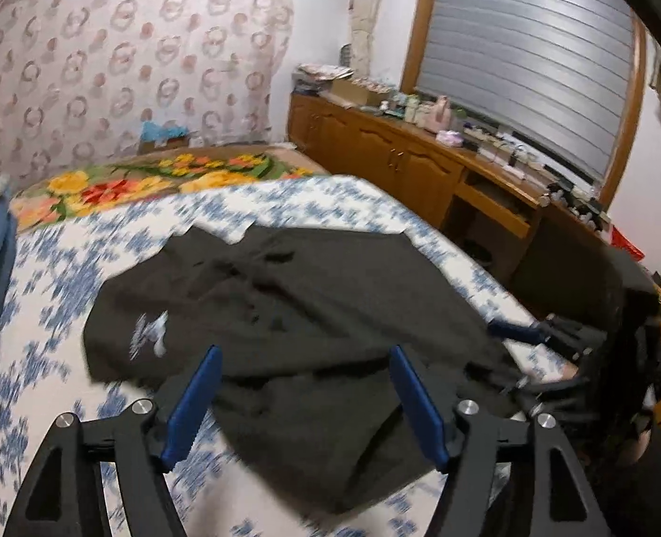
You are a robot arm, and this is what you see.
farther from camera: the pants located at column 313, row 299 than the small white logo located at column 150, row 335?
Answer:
Yes.
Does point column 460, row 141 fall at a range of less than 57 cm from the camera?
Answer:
No.
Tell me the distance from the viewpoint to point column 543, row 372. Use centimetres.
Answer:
Around 24.0 cm.
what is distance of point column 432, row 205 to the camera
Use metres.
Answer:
Around 1.302 m.
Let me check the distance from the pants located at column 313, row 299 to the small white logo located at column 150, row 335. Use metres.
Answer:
Around 0.128 m.
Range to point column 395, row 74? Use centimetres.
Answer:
Around 157.1 cm.
